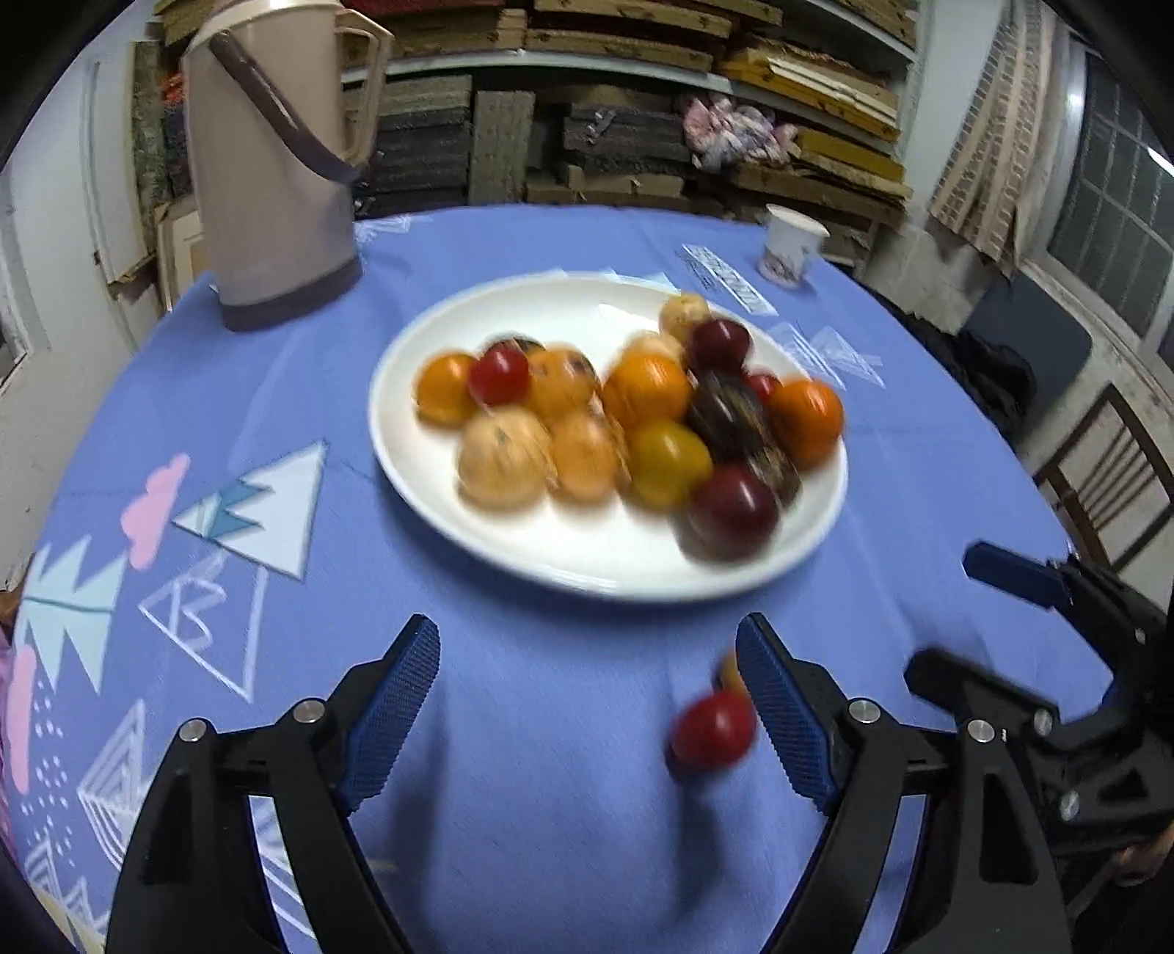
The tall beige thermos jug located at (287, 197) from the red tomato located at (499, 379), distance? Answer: 11.0 inches
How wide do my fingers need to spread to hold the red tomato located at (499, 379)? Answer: 1.1 inches
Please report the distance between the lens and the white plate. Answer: 7.7 inches
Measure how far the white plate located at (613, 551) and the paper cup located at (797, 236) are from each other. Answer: 16.9 inches
